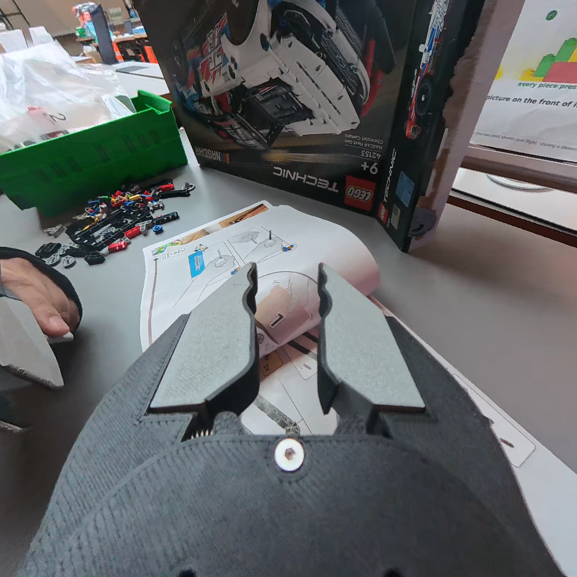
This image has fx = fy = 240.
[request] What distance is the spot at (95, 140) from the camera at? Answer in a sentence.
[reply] The spot at (95, 140) is at a depth of 39.0 cm.
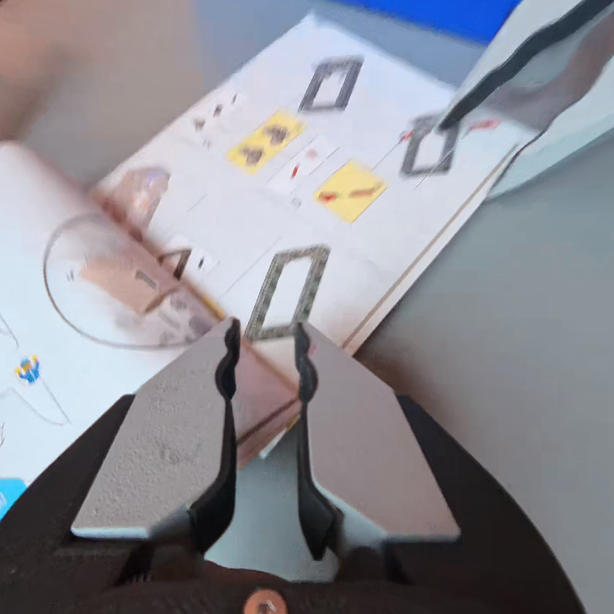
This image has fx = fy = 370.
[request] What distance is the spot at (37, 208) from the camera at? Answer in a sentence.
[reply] The spot at (37, 208) is at a depth of 16.8 cm.
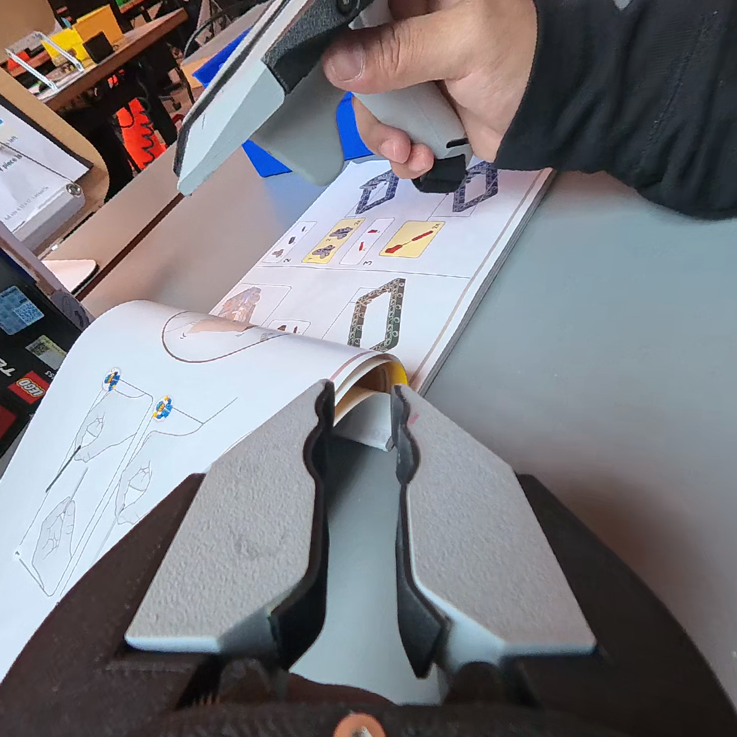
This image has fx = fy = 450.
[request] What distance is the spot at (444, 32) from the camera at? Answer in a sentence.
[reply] The spot at (444, 32) is at a depth of 21.4 cm.
